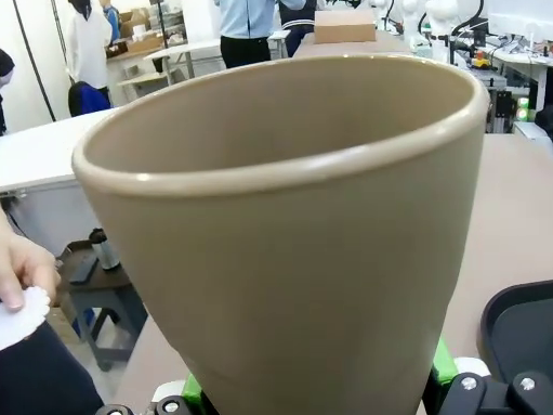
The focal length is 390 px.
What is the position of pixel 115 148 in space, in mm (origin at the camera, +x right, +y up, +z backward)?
(-37, 13, -84)

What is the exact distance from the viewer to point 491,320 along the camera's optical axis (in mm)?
292

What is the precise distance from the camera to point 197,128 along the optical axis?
0.344ft

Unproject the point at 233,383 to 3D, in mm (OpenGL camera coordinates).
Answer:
(-9, -35, -73)

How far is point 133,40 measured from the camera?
3.810 metres

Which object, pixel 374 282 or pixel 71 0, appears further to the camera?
pixel 71 0

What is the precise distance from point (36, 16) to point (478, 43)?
495.4 centimetres

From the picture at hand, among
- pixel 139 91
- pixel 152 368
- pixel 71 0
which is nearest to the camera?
pixel 152 368

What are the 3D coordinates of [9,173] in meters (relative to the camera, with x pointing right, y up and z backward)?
(-0.738, 0.098, -0.907)

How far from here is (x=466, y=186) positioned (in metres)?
0.057

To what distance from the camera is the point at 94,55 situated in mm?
3297

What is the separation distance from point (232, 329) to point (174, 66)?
12.991ft

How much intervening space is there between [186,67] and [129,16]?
1555mm

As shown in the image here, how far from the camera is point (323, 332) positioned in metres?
0.059

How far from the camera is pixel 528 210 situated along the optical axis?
17.04 inches

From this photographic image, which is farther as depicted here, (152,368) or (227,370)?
(152,368)

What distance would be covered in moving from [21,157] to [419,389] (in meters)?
1.247

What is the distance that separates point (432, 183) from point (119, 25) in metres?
4.935

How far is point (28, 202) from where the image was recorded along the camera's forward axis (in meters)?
2.959

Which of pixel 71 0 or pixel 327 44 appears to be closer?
pixel 327 44

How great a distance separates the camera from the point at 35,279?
0.880ft

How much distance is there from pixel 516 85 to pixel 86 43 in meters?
3.552

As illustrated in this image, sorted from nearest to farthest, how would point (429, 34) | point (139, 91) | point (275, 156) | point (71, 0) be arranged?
point (275, 156), point (429, 34), point (71, 0), point (139, 91)
